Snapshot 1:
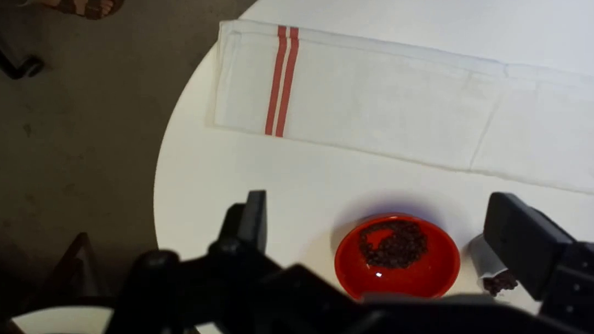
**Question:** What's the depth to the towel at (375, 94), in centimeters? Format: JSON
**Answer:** {"estimate_cm": 49.4}

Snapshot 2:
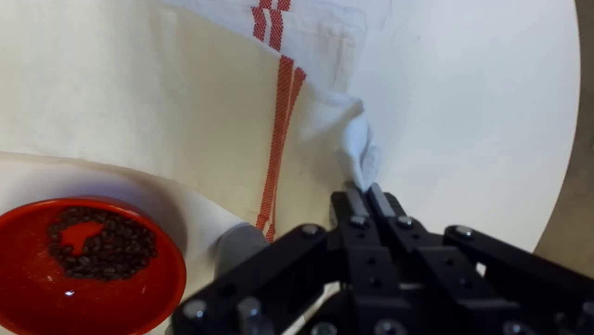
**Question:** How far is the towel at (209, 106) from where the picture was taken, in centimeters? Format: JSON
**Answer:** {"estimate_cm": 29.1}

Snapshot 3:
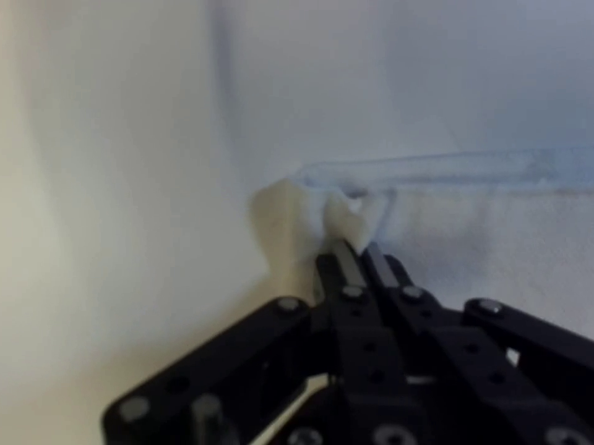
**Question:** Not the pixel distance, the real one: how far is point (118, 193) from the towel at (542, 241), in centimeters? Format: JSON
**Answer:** {"estimate_cm": 16.3}

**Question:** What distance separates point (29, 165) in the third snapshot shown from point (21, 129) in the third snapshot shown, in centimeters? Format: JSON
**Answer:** {"estimate_cm": 1.4}

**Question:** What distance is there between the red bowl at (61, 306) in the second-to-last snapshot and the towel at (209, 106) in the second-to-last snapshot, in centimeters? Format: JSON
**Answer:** {"estimate_cm": 24.6}

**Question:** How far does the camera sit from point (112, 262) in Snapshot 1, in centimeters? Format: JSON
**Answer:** {"estimate_cm": 175.2}

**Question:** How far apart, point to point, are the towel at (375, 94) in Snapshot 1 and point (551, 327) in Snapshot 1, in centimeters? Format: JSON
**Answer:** {"estimate_cm": 43.5}

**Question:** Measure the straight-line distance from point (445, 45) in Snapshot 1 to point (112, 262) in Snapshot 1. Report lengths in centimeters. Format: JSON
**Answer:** {"estimate_cm": 170.7}

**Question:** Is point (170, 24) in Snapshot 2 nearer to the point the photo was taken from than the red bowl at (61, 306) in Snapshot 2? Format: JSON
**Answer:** {"estimate": true}

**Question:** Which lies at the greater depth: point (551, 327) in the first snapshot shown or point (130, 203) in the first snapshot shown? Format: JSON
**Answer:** {"estimate": "point (130, 203) in the first snapshot shown"}

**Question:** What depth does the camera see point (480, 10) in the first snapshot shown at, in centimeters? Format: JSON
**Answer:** {"estimate_cm": 44.1}

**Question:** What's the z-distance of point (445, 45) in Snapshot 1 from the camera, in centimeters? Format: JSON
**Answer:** {"estimate_cm": 46.1}

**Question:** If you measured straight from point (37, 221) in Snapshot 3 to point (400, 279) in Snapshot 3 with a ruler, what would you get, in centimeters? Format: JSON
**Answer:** {"estimate_cm": 13.9}

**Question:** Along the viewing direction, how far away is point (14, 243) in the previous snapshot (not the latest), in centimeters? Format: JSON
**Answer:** {"estimate_cm": 29.5}

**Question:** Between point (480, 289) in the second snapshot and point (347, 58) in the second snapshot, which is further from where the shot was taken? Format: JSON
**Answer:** {"estimate": "point (347, 58) in the second snapshot"}

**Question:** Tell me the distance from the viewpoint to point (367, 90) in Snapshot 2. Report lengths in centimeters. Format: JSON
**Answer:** {"estimate_cm": 32.2}

